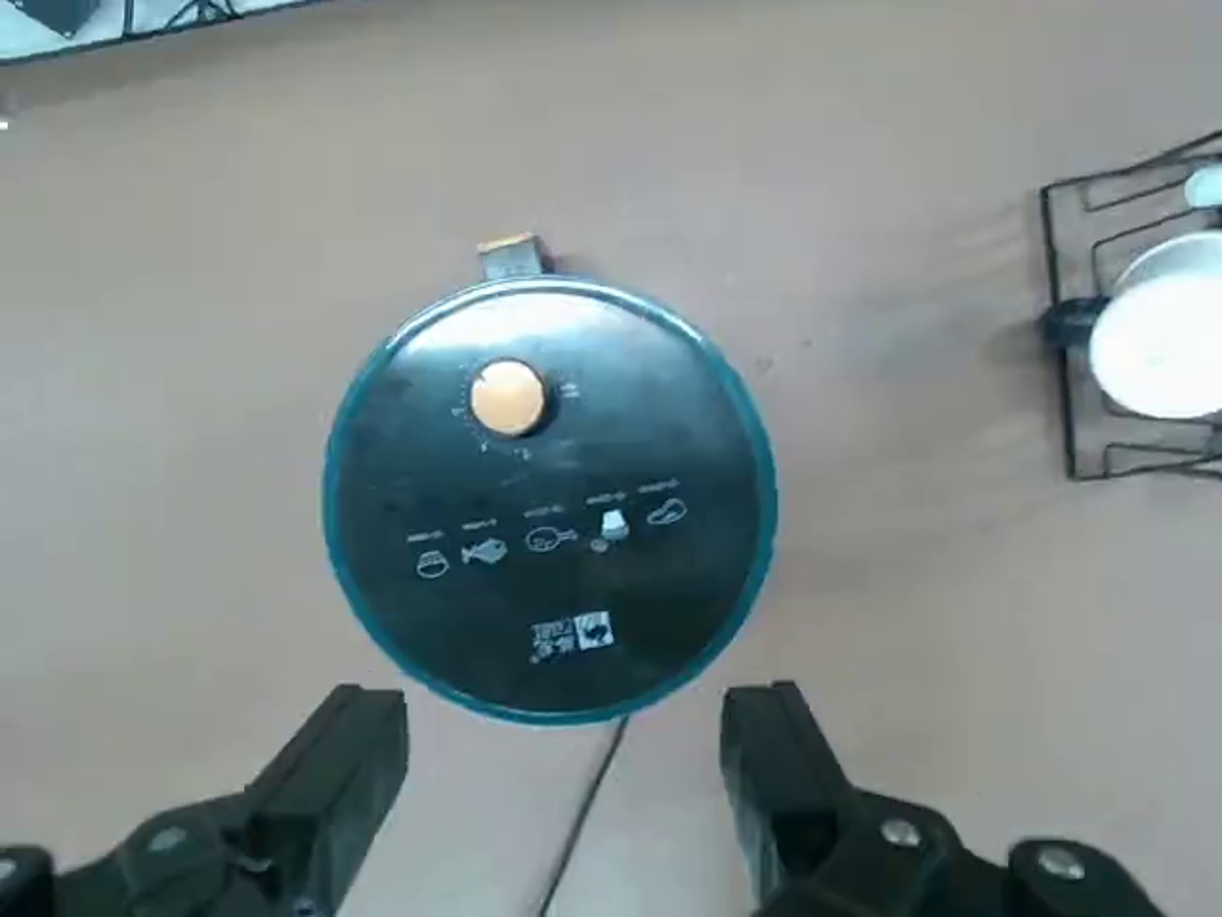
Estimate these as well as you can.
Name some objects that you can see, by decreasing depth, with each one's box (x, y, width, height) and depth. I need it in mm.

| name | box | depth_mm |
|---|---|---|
| black wire rack | [1039, 130, 183, 351] | 552 |
| white bowl | [1088, 231, 134, 189] | 427 |

